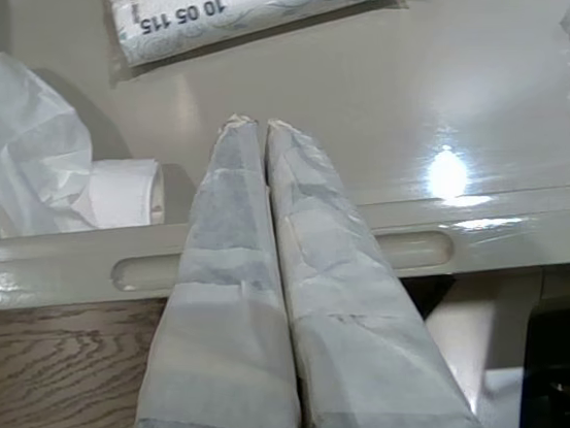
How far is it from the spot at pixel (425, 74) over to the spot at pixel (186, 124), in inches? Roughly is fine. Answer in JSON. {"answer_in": 7}
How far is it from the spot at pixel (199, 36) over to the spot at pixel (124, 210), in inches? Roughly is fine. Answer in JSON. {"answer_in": 5}
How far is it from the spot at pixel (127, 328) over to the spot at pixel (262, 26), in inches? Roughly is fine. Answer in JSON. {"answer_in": 21}
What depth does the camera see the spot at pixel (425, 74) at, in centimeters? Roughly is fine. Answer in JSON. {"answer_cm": 48}
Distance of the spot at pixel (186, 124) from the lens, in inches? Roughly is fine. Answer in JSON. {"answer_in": 18}
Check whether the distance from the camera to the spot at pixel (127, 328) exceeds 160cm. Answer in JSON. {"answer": false}
